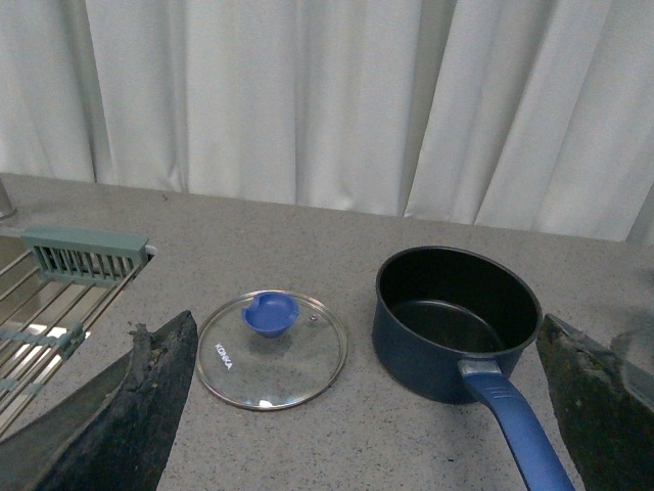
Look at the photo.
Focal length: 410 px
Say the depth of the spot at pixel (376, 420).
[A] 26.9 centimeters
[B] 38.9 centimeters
B
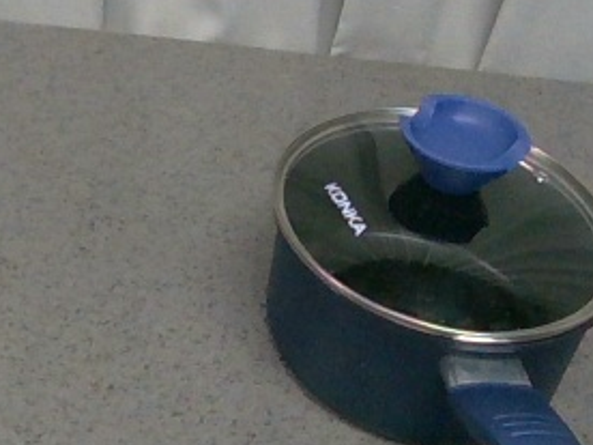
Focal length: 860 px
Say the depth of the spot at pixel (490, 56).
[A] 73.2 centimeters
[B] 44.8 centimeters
A
